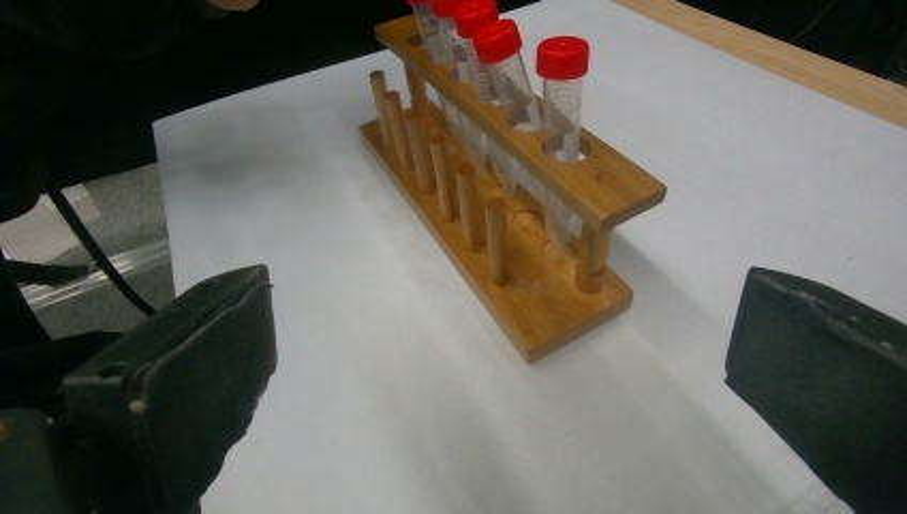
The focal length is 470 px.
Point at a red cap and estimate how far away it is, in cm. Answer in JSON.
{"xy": [561, 56], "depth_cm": 18.2}
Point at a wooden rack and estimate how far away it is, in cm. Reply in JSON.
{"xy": [552, 294], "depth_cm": 24.7}
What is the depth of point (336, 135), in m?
0.398
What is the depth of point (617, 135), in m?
0.361
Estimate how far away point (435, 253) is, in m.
0.296
